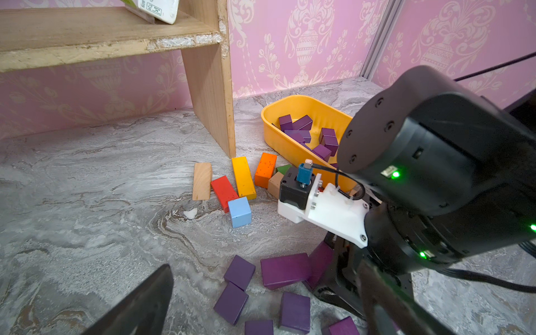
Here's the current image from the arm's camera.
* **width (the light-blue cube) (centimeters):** 3.0
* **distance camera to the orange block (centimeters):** 35.1
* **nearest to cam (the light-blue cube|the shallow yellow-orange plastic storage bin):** light-blue cube
